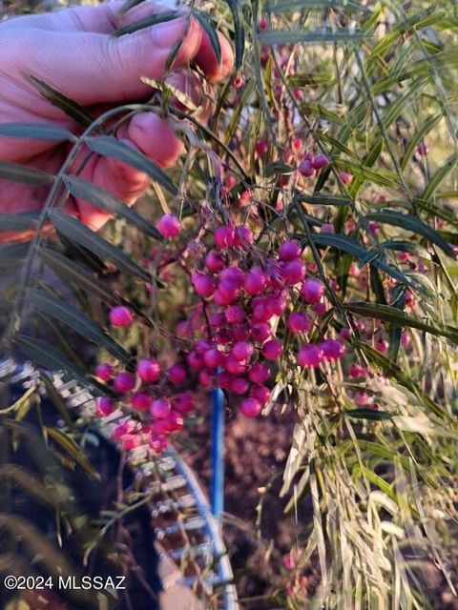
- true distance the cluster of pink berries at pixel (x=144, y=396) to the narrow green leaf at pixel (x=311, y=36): 15 cm.
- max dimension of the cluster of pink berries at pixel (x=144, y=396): 6 cm.
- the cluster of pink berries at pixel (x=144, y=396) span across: 4 cm.
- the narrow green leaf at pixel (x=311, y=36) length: 4 cm.
